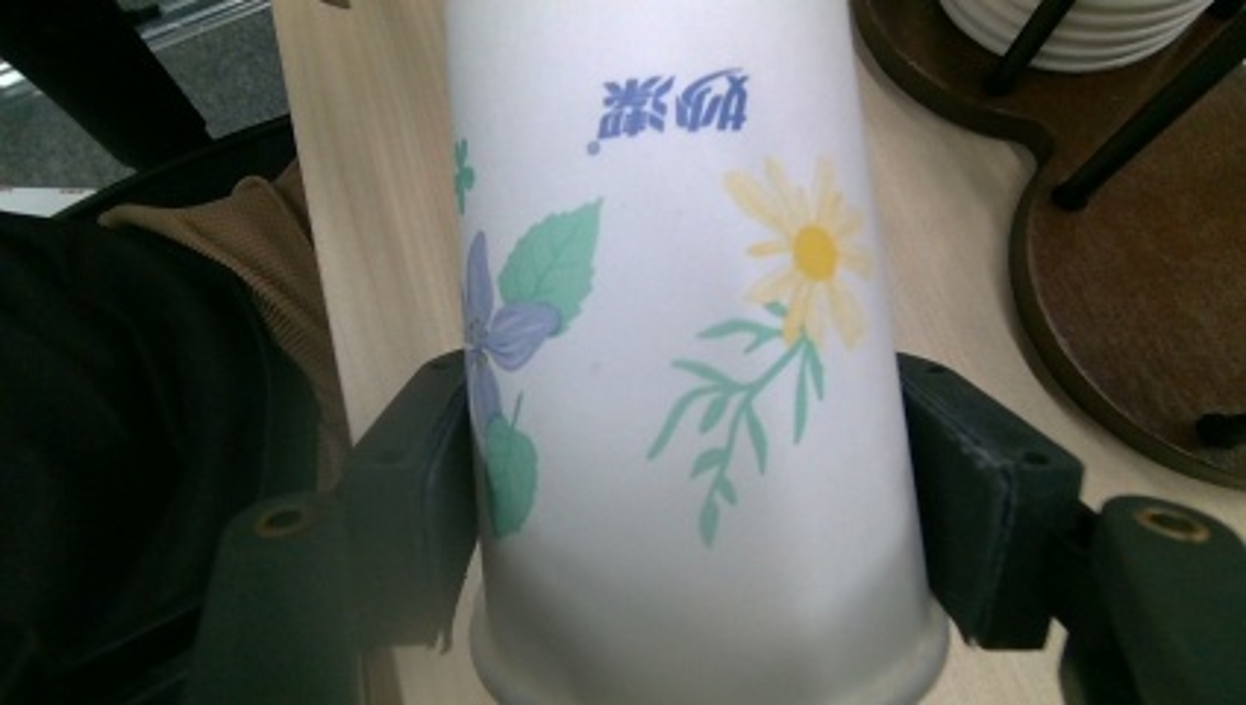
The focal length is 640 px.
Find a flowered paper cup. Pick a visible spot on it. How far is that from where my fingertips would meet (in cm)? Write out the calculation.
Where the fingertips would meet: at (672, 389), depth ~ 11.2 cm
Flowered paper cup: at (703, 541), depth ~ 5.3 cm
Ahead = object depth - fingertip depth = 5.3 - 11.2 = -5.9 cm
Right of the fingertips ~ -0.2 cm
Down from the fingertips ~ 0.9 cm
Straight-line distance = sqrt(ahead**2 + right**2 + down**2) = sqrt((-5.9)**2 + (-0.2)**2 + 0.9**2) = 6.0 cm
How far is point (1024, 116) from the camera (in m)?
0.172
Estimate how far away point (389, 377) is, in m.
0.180
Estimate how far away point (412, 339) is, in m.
0.184
